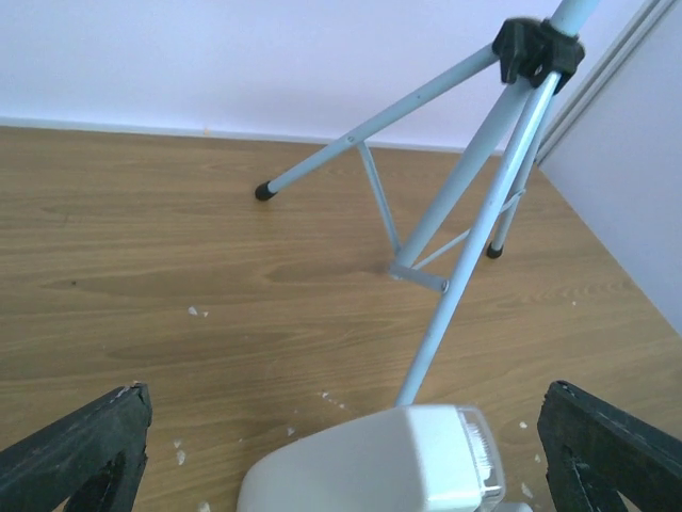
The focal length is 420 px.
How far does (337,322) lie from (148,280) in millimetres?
183

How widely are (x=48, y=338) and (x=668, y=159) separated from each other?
32.15 inches

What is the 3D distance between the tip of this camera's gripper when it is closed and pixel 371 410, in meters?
0.296

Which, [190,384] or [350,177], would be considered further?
[350,177]

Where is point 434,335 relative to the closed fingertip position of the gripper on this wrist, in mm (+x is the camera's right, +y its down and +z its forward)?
(69, 21, 214)

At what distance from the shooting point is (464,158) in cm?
33.8

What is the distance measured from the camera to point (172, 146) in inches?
19.89

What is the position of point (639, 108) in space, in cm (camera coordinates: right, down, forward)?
(48.0, -24.3, 66.0)

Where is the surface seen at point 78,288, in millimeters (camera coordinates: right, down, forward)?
(-226, 24, 359)

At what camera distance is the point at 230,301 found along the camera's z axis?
0.398m

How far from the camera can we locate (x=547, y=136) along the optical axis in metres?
0.797

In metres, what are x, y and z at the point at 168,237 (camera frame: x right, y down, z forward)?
(-0.172, -0.023, 0.422)

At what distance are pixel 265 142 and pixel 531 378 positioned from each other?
0.438 meters

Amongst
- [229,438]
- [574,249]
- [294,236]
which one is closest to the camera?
[229,438]

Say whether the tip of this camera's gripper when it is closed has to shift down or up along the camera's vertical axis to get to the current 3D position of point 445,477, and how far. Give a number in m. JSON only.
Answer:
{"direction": "down", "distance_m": 0.046}

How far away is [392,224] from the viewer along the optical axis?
43.6 cm

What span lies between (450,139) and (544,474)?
529 mm

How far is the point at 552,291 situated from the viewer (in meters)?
0.559

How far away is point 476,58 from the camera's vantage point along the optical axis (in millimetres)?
293

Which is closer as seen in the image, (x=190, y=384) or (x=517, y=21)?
(x=517, y=21)

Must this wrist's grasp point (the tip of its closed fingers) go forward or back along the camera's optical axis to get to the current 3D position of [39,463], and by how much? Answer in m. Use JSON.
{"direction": "back", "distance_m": 0.032}

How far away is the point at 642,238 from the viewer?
0.666 meters

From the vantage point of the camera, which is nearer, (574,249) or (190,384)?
(190,384)

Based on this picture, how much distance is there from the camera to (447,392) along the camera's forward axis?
0.410 metres

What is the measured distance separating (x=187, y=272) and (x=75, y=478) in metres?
0.349

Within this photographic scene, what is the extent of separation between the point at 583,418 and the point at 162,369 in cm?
32.9

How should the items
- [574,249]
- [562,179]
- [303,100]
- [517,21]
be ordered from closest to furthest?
[517,21] < [303,100] < [574,249] < [562,179]
